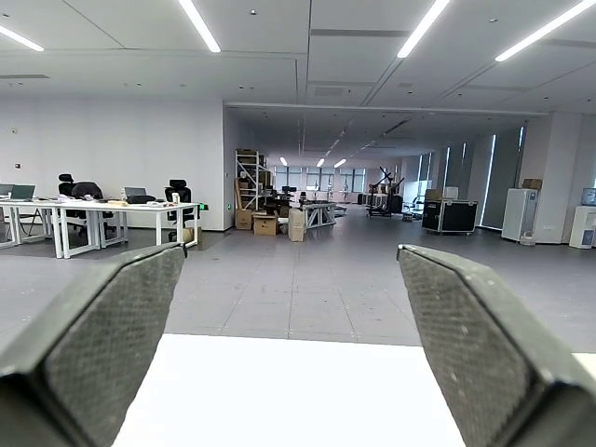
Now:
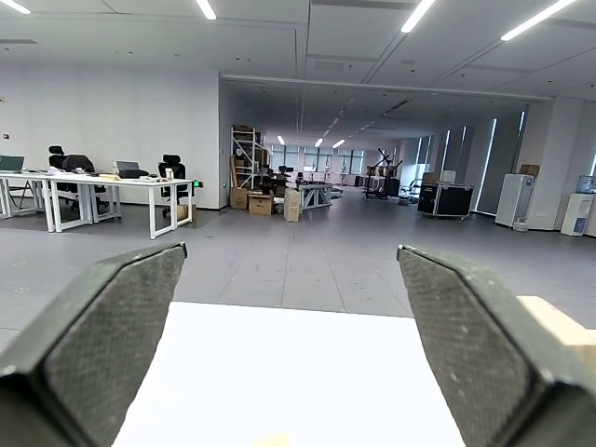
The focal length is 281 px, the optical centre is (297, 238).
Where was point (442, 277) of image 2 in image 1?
on the gripper
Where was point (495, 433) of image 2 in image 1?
on the gripper
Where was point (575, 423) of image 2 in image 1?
on the gripper
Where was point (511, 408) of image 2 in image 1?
on the gripper
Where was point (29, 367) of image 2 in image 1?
on the gripper
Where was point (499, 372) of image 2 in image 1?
on the gripper
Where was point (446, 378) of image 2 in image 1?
on the gripper
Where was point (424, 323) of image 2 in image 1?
on the gripper
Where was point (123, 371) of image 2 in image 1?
on the gripper
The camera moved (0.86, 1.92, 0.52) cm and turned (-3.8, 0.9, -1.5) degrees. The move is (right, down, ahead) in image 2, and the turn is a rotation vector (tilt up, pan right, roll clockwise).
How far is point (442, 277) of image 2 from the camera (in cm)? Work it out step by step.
Match in image 1: it moves with the camera, so can't triangulate
Depth by eye ≈ 7.2 cm
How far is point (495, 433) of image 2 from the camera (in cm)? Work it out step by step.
Match in image 1: it moves with the camera, so can't triangulate
Depth by eye ≈ 5.8 cm
